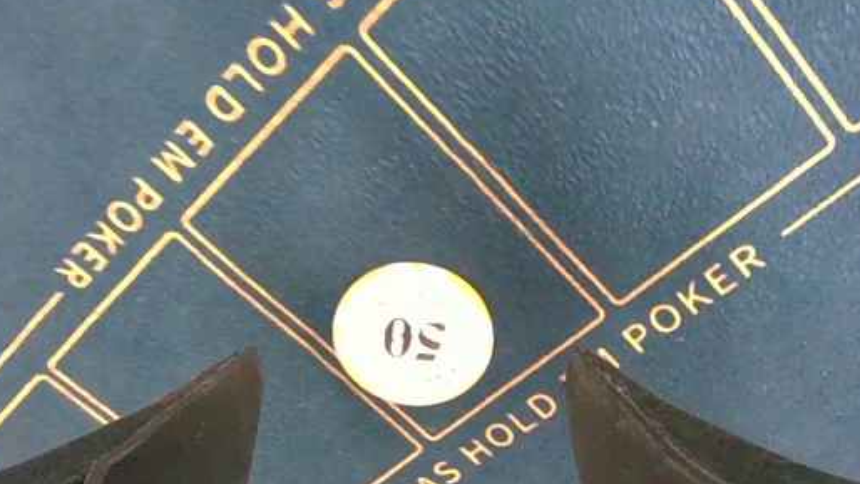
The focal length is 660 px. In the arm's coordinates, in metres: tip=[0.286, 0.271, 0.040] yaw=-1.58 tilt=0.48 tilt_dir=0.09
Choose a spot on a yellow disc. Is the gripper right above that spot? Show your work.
Yellow disc: at (410, 329)
Going straight down, the gripper lands at: (418, 327)
Offset right in the picture ≈ -0.002 m
Offset up in the picture ≈ -0.001 m
Picture right, in the arm's axes = (cos(yaw), sin(yaw)) = (cos(-1.58), sin(-1.58)) = (-0.009, -1.000)
Picture up, in the arm's axes = (-sin(yaw), cos(yaw)) = (1.000, -0.009)
Move = offset right × picture right + offset up × picture up = -0.002 × (-0.009, -1.000) + (-0.001) × (1.000, -0.009) = (-0.001, 0.002) m
New position = tip + move = (0.286, 0.271) + (-0.001, 0.002) = (0.285, 0.273) m
Length of the move = √((-0.001)² + 0.002²) = 0.002 m
Lined up (within 0.02 m)? 0.002 < 0.02, so yes
